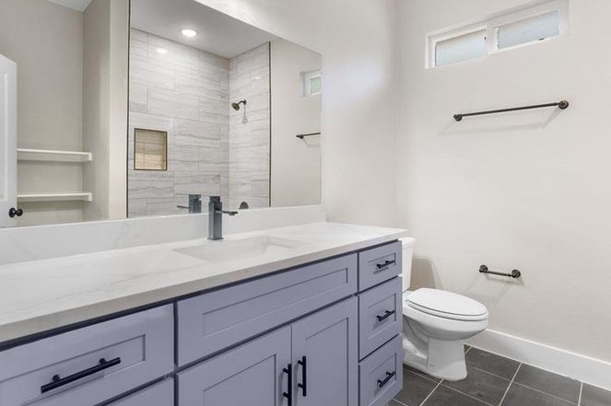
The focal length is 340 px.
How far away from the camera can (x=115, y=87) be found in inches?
49.1

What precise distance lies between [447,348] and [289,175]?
1.31 m

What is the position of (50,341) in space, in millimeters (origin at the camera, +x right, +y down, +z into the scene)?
(-478, 256, 689)

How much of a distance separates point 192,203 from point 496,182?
1.83 meters

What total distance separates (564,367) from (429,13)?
2419 mm

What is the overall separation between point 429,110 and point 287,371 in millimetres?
1998

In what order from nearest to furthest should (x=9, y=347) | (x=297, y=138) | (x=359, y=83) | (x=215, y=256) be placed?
(x=9, y=347) → (x=215, y=256) → (x=297, y=138) → (x=359, y=83)

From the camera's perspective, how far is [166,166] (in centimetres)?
141

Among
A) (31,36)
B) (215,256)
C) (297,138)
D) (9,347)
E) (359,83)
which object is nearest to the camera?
(9,347)

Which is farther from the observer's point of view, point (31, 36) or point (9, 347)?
point (31, 36)

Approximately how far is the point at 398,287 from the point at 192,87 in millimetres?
1309

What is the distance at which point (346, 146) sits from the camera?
7.13ft

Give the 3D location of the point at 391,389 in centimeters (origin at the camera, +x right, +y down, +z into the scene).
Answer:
(40, 86, 165)

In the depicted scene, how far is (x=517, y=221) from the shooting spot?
2.08 meters

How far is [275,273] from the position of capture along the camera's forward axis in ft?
3.60

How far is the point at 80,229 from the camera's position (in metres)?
1.17

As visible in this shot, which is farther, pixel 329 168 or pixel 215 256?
pixel 329 168

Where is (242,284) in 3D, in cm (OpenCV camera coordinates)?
(-18, 23, 101)

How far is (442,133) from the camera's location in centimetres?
236

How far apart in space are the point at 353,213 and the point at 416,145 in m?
0.75

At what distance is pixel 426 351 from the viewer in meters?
2.05

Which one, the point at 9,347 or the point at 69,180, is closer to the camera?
the point at 9,347

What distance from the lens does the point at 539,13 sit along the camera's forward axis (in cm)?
198
